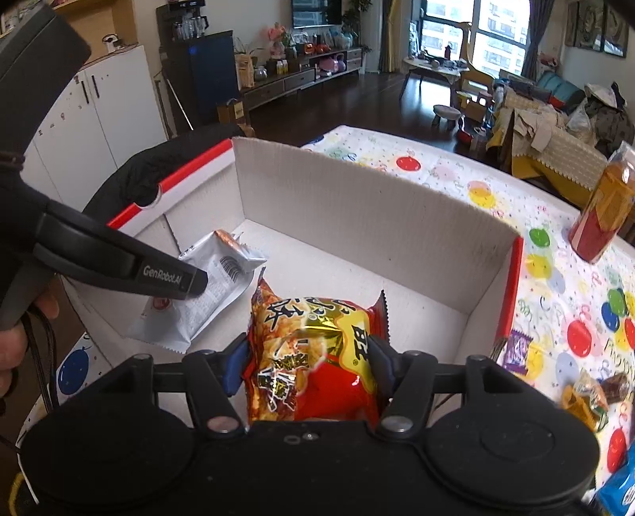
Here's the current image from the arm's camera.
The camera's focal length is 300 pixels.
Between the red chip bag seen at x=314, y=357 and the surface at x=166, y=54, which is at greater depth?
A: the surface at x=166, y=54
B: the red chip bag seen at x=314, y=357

A: the surface at x=166, y=54

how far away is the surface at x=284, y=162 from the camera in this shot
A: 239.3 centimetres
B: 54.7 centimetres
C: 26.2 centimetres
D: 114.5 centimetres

C: 26.2 centimetres

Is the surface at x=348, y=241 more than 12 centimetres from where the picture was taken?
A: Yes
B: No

A: Yes

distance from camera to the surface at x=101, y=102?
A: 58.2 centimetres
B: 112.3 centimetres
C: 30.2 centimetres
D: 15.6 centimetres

B: 112.3 centimetres

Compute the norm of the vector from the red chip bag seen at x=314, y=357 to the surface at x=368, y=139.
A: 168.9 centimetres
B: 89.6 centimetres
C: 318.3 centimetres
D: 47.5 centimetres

D: 47.5 centimetres

